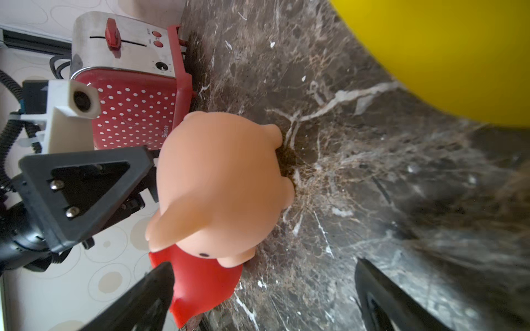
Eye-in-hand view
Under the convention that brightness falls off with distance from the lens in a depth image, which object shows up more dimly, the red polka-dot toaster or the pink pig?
the red polka-dot toaster
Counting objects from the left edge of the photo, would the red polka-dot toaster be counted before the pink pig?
yes
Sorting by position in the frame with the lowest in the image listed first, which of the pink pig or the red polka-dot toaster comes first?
the pink pig
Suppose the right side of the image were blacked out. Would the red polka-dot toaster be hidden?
no
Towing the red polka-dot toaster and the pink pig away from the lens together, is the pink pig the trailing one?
yes
